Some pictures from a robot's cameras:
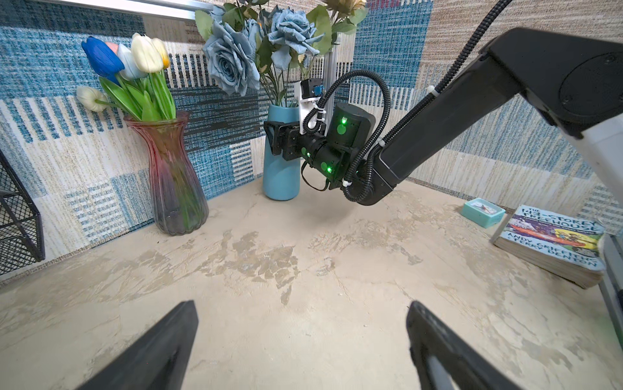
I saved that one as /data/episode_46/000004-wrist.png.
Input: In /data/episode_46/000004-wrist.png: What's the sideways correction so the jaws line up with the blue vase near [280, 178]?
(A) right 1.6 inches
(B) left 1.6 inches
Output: (B)
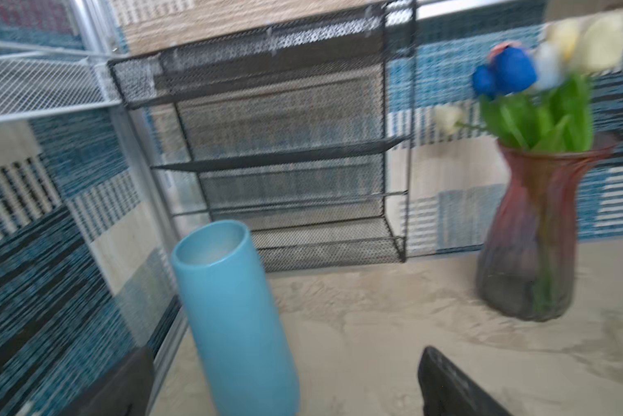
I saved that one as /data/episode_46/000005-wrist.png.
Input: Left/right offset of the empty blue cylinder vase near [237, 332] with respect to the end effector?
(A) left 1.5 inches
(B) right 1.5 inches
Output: (A)
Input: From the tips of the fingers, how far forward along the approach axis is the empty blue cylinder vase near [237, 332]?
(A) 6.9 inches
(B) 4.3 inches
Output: (B)
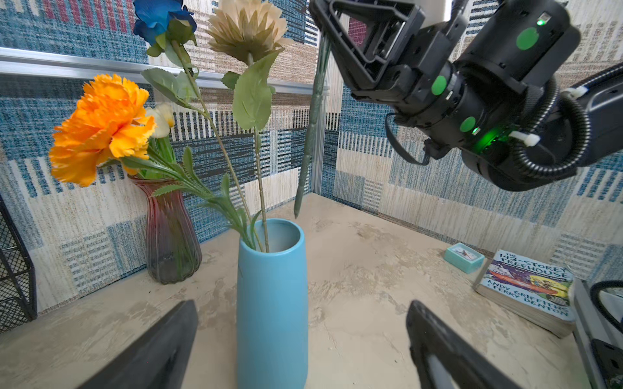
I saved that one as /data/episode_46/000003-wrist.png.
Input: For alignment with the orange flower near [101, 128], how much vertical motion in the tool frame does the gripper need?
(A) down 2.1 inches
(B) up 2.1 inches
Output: (B)
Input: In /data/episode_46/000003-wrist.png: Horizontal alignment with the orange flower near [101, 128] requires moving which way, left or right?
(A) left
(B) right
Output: (A)
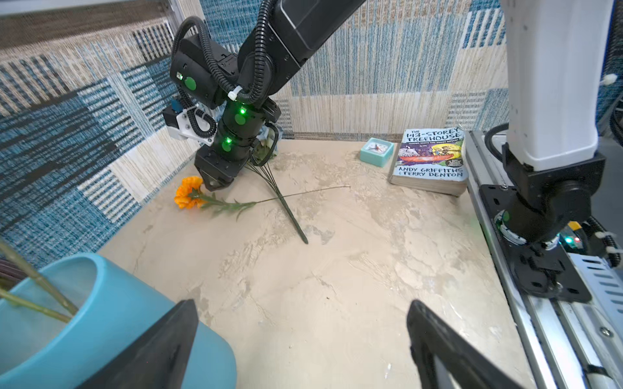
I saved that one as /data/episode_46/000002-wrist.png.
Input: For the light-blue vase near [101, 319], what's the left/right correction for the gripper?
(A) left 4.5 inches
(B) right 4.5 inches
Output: (A)
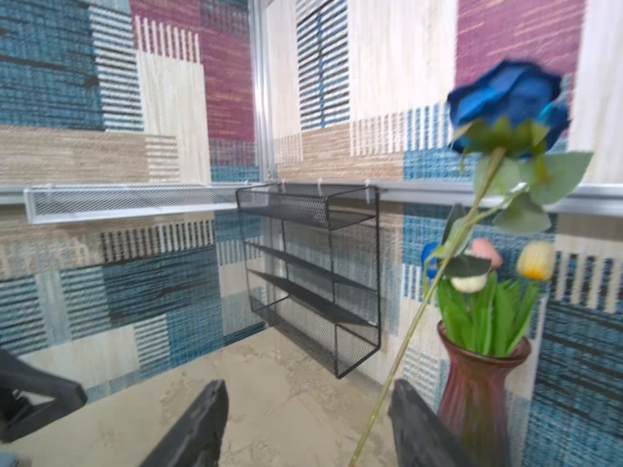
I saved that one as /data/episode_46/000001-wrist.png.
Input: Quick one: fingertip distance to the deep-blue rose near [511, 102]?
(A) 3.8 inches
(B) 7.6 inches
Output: (B)
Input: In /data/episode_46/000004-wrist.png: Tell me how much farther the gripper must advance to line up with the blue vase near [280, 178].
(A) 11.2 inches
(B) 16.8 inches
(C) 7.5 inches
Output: (B)
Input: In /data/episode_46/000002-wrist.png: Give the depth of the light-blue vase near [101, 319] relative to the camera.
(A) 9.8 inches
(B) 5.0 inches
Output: (B)
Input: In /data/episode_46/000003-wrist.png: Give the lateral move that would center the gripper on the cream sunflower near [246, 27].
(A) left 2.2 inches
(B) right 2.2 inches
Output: (A)
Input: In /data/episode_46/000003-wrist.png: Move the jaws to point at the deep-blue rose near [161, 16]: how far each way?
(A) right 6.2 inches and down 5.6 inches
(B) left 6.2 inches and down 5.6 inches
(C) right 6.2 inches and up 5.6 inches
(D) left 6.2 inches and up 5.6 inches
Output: (D)
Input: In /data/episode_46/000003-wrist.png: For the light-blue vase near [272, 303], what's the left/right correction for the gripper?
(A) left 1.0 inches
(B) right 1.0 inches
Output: (A)
